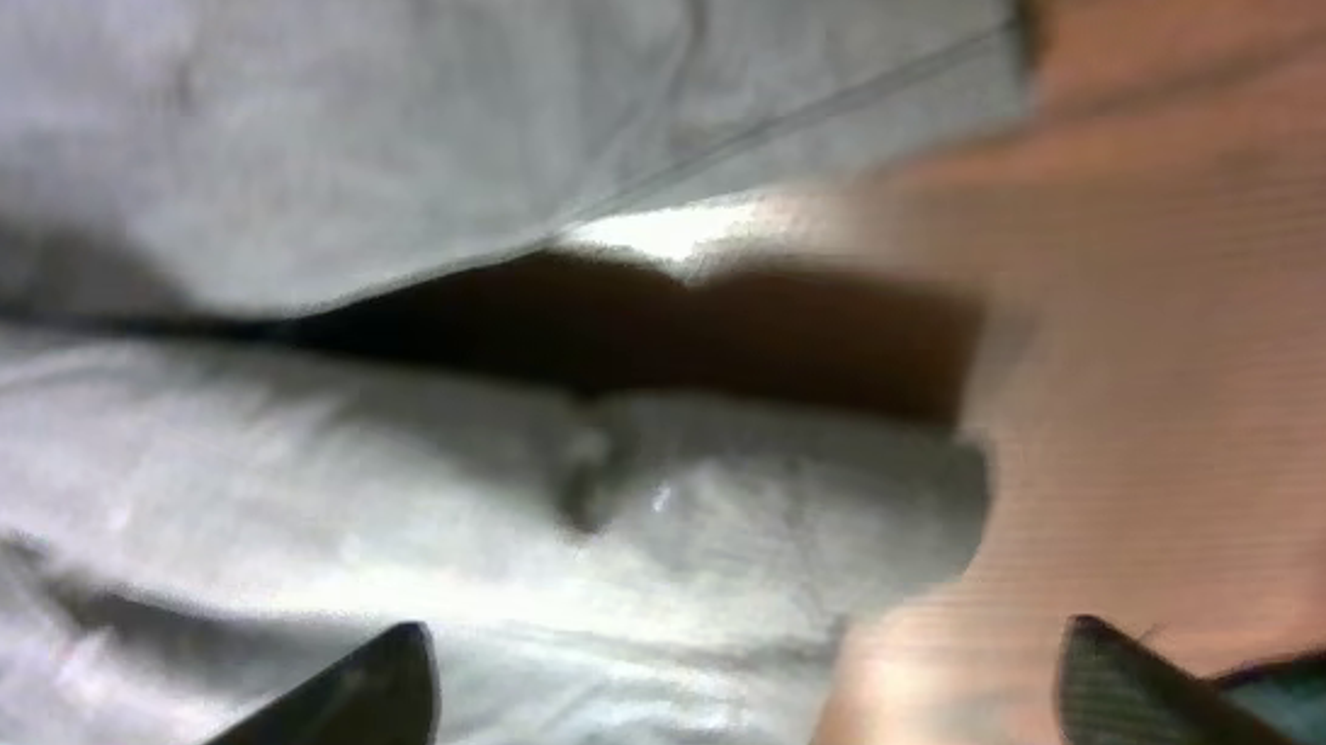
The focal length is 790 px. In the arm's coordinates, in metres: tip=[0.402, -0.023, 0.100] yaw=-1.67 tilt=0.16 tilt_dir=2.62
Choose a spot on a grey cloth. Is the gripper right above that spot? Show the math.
Grey cloth: pixel (280, 134)
Going straight down, the gripper lands at: (774, 285)
Offset right in the picture: about -0.114 m
Offset up in the picture: about 0.034 m
Picture right, in the arm's axes = (cos(yaw), sin(yaw)) = (cos(-1.67), sin(-1.67)) = (-0.099, -0.995)
Picture up, in the arm's axes = (-sin(yaw), cos(yaw)) = (0.995, -0.099)
Move = offset right * picture right + offset up * picture up = -0.114 * (-0.099, -0.995) + 0.034 * (0.995, -0.099) = (0.045, 0.110) m
New position = tip + move = (0.402, -0.023) + (0.045, 0.110) = (0.447, 0.087) m
Length of the move = sqrt(0.045^2 + 0.110^2) = 0.119 m
Lined up (within 0.02 m)? 0.119 >= 0.02, so no
